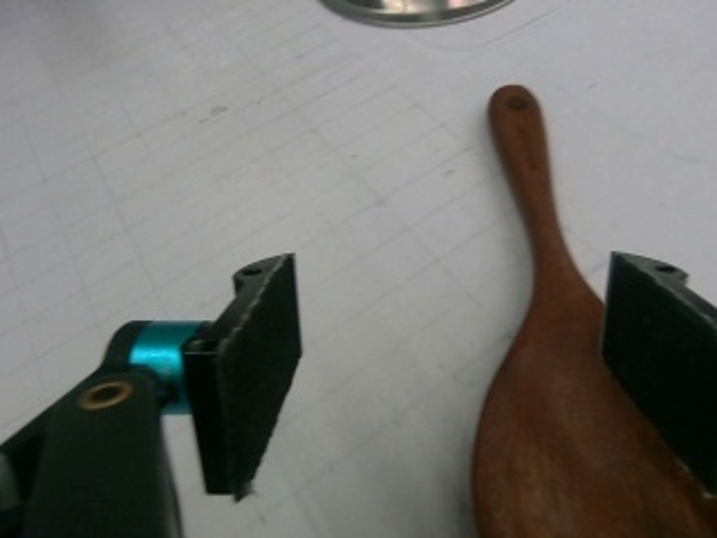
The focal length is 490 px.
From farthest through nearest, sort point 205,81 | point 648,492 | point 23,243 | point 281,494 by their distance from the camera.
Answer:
point 205,81, point 23,243, point 281,494, point 648,492

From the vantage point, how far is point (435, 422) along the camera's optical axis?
0.491 feet

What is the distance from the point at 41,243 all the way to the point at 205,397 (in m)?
0.195

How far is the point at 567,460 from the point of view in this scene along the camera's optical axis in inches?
4.87

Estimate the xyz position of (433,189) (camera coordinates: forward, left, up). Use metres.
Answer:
(0.202, -0.032, 0.033)

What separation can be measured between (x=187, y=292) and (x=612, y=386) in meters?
0.153

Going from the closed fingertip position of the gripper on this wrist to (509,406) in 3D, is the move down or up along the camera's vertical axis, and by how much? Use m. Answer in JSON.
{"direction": "down", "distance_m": 0.033}

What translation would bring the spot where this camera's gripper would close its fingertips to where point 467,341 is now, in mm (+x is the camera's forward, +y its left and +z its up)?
(51, -18, -18)

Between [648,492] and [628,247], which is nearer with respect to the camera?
[648,492]

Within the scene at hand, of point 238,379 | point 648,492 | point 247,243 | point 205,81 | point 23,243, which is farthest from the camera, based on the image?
point 205,81

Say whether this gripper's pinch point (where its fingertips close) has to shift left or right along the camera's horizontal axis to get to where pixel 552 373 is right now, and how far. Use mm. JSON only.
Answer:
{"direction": "right", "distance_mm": 38}

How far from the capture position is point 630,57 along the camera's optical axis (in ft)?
0.753

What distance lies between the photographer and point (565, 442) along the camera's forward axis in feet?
0.414

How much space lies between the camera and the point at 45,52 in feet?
1.043

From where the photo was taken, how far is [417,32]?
0.269 metres

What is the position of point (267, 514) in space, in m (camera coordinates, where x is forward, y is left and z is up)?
(0.144, 0.026, -0.072)

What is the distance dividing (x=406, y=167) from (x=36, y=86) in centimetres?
23.1

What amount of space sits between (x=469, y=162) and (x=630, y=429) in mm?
124

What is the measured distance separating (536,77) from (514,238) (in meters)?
0.101

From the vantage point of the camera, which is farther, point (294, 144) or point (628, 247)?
point (294, 144)

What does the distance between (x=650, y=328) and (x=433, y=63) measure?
0.205m

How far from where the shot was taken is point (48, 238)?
0.224 metres

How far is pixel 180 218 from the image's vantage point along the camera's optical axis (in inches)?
8.57

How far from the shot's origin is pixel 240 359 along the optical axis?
2.90 inches

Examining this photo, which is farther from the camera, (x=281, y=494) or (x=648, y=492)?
(x=281, y=494)

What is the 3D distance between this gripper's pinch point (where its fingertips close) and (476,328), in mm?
59

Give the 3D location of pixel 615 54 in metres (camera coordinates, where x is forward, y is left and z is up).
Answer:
(0.232, -0.129, 0.107)
